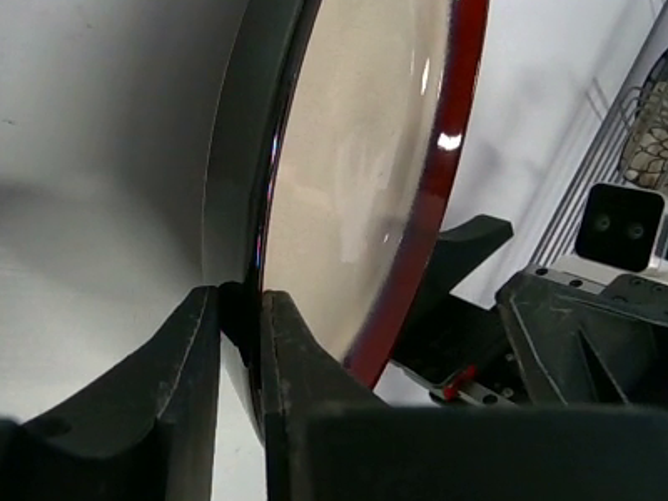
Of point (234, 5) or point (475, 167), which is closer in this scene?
point (234, 5)

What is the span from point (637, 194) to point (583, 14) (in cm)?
14.8

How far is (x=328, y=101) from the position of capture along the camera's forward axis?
8.47 inches

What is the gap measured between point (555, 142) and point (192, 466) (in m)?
0.46

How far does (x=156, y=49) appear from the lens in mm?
166

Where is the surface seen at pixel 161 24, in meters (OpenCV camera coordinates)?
(-0.045, -0.058, 0.163)

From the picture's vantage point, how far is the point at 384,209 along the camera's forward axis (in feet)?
0.92

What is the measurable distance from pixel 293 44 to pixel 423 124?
166mm

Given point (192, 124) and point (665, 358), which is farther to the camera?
point (665, 358)

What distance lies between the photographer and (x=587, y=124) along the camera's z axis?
0.54 meters

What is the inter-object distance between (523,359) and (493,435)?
0.19 m

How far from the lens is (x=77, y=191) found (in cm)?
16.5

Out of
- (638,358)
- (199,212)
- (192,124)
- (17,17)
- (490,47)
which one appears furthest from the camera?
(490,47)

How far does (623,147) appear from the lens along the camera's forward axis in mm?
618

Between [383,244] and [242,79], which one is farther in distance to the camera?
[383,244]

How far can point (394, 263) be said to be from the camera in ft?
1.01

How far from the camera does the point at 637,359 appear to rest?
0.818 feet

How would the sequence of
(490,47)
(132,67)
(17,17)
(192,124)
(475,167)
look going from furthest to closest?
(475,167)
(490,47)
(192,124)
(132,67)
(17,17)

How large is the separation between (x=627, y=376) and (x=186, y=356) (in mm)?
198

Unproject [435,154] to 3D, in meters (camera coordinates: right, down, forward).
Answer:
(0.044, -0.042, 0.292)

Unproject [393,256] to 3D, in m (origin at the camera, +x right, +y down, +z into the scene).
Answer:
(0.027, 0.002, 0.305)

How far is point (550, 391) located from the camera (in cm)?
21.8

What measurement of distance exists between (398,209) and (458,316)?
0.07 meters
